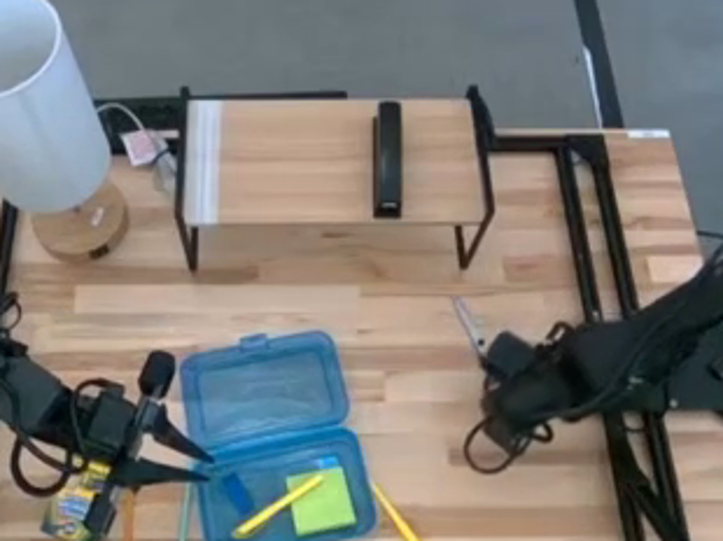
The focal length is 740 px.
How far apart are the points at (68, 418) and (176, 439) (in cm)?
10.7
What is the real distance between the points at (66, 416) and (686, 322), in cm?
61.1
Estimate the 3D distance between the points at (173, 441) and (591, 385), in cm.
43.2
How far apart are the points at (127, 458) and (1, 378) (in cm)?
14.5
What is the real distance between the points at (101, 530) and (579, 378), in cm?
50.3
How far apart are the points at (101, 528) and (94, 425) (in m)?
0.098
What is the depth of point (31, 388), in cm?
66.1
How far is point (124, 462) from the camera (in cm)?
71.8
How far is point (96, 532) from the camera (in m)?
0.681
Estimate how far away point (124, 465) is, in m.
0.717
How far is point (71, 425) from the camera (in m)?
0.721
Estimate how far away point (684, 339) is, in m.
0.858
